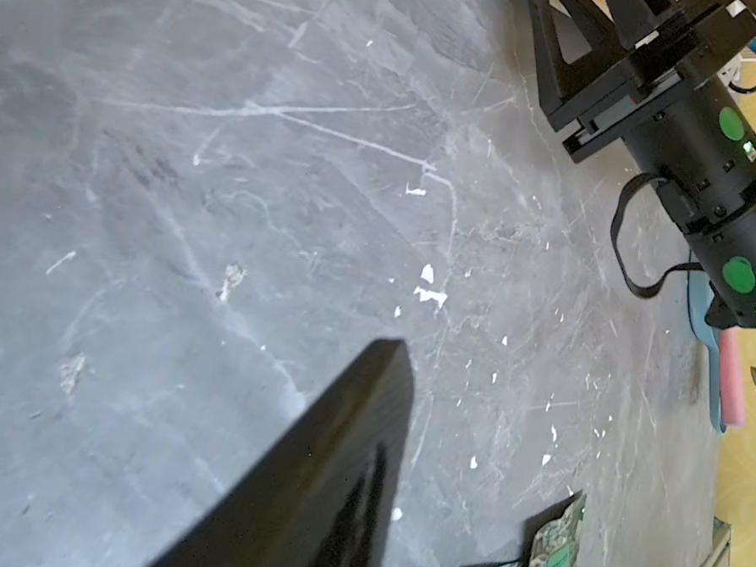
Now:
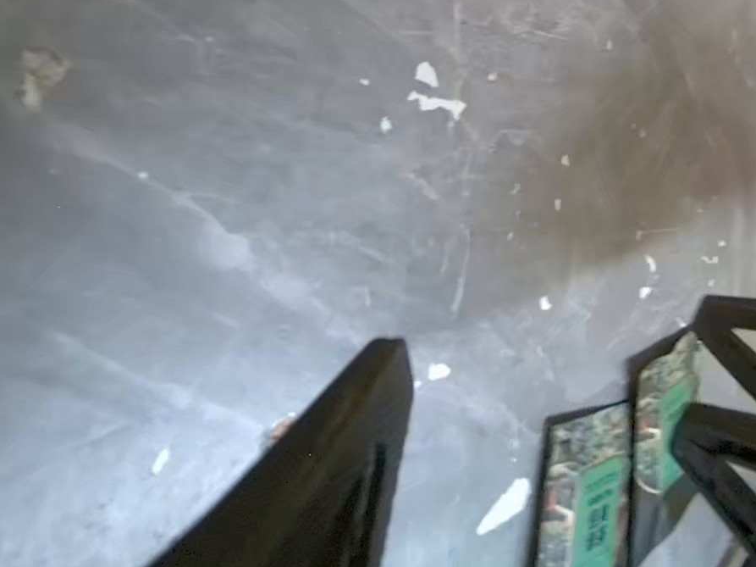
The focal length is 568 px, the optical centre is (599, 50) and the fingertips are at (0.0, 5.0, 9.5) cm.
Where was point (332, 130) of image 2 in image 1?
[366, 316]
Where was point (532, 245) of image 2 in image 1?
[472, 411]
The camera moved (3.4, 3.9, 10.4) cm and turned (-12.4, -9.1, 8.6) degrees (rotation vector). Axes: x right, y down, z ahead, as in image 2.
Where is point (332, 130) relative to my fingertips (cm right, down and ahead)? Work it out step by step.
Same point in image 1: (366, 316)
Lens distortion: small
Corrected for the turn = (366, 316) rotated by (12.4, 9.1, -8.6) degrees = (507, 191)
Parallax in x = 507 - 332 = 175 px
Pixels from centre = 507 - 599 = -92 px
Depth = (focal length · move right - pixels from centre · move ahead) / parallax = (568 · 3.4 - (-92) · 10.4) / 175 = (1931.2 - (-956.8)) / 175 = 2888 / 175 = 16.5 cm
Right of the camera = (x - centre x) · depth / focal length = (332 - 599) · 16.5 / 568 = -7.8 cm
Down from the camera = (y - centre y) · depth / focal length = (130 - 50) · 16.5 / 568 = 2.3 cm
From the fingertips = (right, down, depth) - fingertips = (-7.8, 2.3, 16.5) - (0.0, 5.0, 9.5) = (-7.8, -2.7, 7.0) cm
Between the fingers? no
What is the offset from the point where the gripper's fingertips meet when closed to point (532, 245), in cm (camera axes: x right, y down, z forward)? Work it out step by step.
Same point in image 1: (472, 411)
Lens distortion: small
Corrected for the turn = (472, 411) rotated by (12.4, 9.1, -8.6) degrees = (612, 260)
Parallax in x = 612 - 532 = 80 px
Pixels from centre = 612 - 599 = 13 px
Depth = (focal length · move right - pixels from centre · move ahead) / parallax = (568 · 3.4 - 13 · 10.4) / 80 = (1931.2 - 135.2) / 80 = 1796 / 80 = 22.4 cm
Right of the camera ≈ -2.7 cm
Down from the camera ≈ 7.2 cm
From the fingertips = (right, down, depth) - fingertips = (-2.7, 7.2, 22.4) - (0.0, 5.0, 9.5) = (-2.7, 2.2, 12.9) cm
Between the fingers? no
